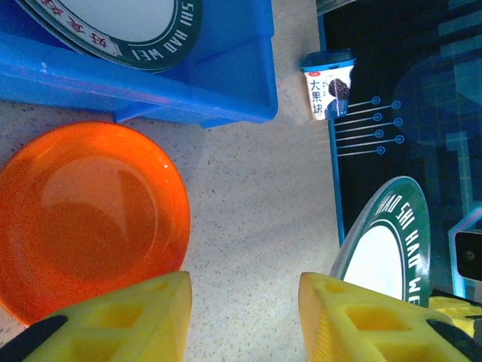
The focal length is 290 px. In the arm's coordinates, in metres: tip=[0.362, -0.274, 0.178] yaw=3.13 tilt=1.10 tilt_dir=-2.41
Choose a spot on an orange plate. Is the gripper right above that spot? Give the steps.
Orange plate: pixel (94, 207)
Going straight down, the gripper lands at: (39, 259)
Error right in the image ≈ 0.034 m
Error up in the image ≈ 0.035 m
Image right, in the arm's axes = (cos(yaw), sin(yaw)) = (cos(3.13), sin(3.13)) = (-1.000, 0.012)
Image up, in the arm's axes = (-sin(yaw), cos(yaw)) = (-0.012, -1.000)
Move = error right × image right + error up × image up = 0.034 × (-1.000, 0.012) + 0.035 × (-0.012, -1.000) = (-0.034, -0.035) m
Goal = tip + move = (0.362, -0.274) + (-0.034, -0.035) = (0.328, -0.309) m
Distance to move = √((-0.034)² + (-0.035)²) = 0.049 m
Lined up (within 0.02 m)? 0.049 ≥ 0.02, so no
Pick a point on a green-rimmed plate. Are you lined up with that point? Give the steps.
Green-rimmed plate: pixel (141, 34)
Going straight down, the gripper lands at: (39, 259)
Error right in the image ≈ 0.048 m
Error up in the image ≈ 0.181 m
Image right, in the arm's axes = (cos(yaw), sin(yaw)) = (cos(3.13), sin(3.13)) = (-1.000, 0.012)
Image up, in the arm's axes = (-sin(yaw), cos(yaw)) = (-0.012, -1.000)
Move = error right × image right + error up × image up = 0.048 × (-1.000, 0.012) + 0.181 × (-0.012, -1.000) = (-0.050, -0.180) m
Goal = tip + move = (0.362, -0.274) + (-0.050, -0.180) = (0.312, -0.454) m
Distance to move = √((-0.050)² + (-0.180)²) = 0.187 m
Lined up (within 0.02 m)? 0.187 ≥ 0.02, so no
